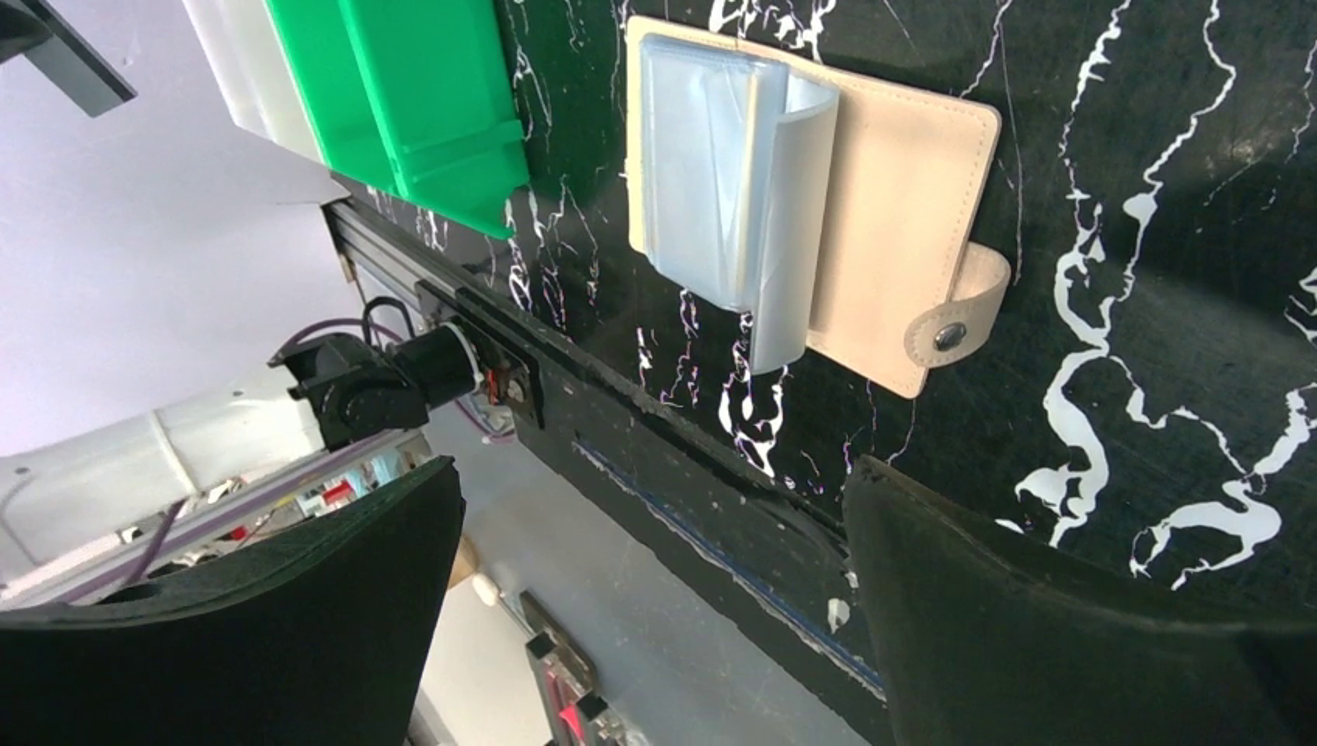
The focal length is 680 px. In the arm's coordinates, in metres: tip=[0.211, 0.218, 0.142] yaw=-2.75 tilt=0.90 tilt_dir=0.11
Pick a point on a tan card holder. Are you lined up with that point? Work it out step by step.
Tan card holder: at (912, 283)
Spot straight below the gripper: (952, 285)
Error right in the image: about -0.013 m
Error up in the image: about -0.005 m
Image right, in the arm's axes = (cos(yaw), sin(yaw)) = (cos(-2.75), sin(-2.75)) = (-0.924, -0.382)
Image up, in the arm's axes = (-sin(yaw), cos(yaw)) = (0.382, -0.924)
Move = error right * image right + error up * image up = -0.013 * (-0.924, -0.382) + (-0.005) * (0.382, -0.924) = (0.010, 0.010) m
Target = tip + move = (0.211, 0.218) + (0.010, 0.010) = (0.221, 0.228) m
Length of the move = sqrt(0.010^2 + 0.010^2) = 0.014 m
Lined up (within 0.02 m)? 0.014 < 0.02, so yes
